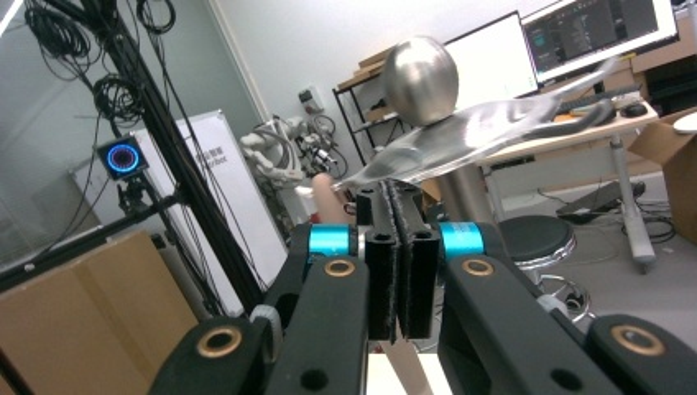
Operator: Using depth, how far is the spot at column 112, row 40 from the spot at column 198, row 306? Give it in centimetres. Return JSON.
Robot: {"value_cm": 155.4}
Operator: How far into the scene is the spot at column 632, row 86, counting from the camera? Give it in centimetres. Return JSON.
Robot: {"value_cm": 148.4}
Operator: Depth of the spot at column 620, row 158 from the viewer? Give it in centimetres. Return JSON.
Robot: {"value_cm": 158.0}
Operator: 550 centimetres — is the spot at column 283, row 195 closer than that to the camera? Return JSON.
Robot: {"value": true}
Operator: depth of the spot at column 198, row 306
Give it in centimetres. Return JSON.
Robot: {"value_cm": 221.6}
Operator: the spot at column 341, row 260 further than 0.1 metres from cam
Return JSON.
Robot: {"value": false}
